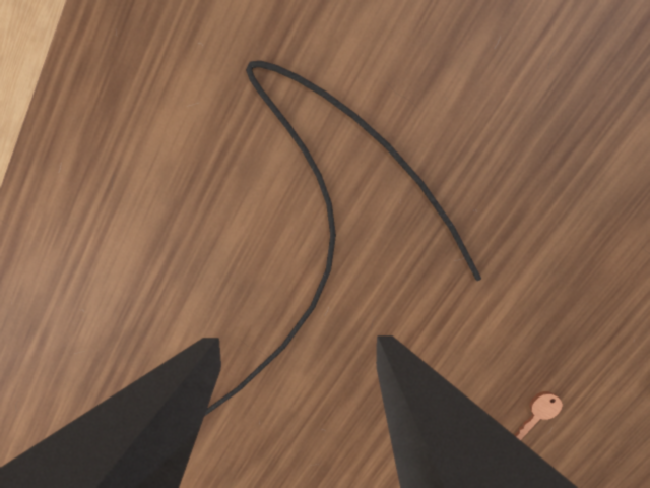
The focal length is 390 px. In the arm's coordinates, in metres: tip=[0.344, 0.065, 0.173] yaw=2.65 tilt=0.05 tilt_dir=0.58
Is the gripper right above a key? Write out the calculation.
Key: at (540, 411)
Spot straight below the gripper: (310, 267)
Gap right in the picture ≈ 0.169 m
Gap up in the picture ≈ -0.110 m
Picture right, in the arm's axes = (cos(yaw), sin(yaw)) = (cos(2.65), sin(2.65)) = (-0.882, 0.472)
Picture up, in the arm's axes = (-sin(yaw), cos(yaw)) = (-0.472, -0.882)
Move = gap right * picture right + gap up * picture up = 0.169 * (-0.882, 0.472) + (-0.110) * (-0.472, -0.882) = (-0.097, 0.177) m
Target = tip + move = (0.344, 0.065) + (-0.097, 0.177) = (0.247, 0.242) m
Distance to move = sqrt((-0.097)^2 + 0.177^2) = 0.202 m
Lined up (within 0.02 m)? 0.202 >= 0.02, so no
